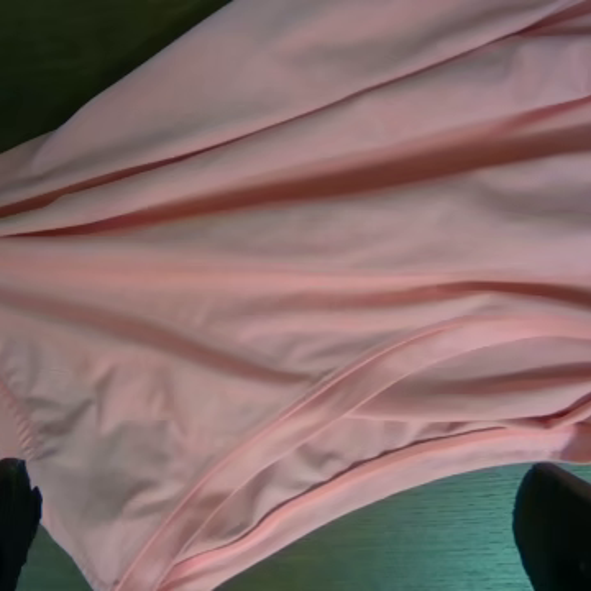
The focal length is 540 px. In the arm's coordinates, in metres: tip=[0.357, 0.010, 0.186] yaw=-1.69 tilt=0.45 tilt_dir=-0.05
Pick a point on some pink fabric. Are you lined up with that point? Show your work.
Pink fabric: at (389, 255)
Where the gripper would land: (288, 364)
Offset right in the image: about 0.055 m
Offset up in the image: about 0.061 m
Image right, in the arm's axes = (cos(yaw), sin(yaw)) = (cos(-1.69), sin(-1.69)) = (-0.119, -0.993)
Image up, in the arm's axes = (-sin(yaw), cos(yaw)) = (0.993, -0.119)
Move = offset right * image right + offset up * image up = 0.055 * (-0.119, -0.993) + 0.061 * (0.993, -0.119) = (0.054, -0.062) m
Target = tip + move = (0.357, 0.010) + (0.054, -0.062) = (0.411, -0.052) m
Distance to move = sqrt(0.054^2 + (-0.062)^2) = 0.082 m
Lined up (within 0.02 m)? 0.082 >= 0.02, so no
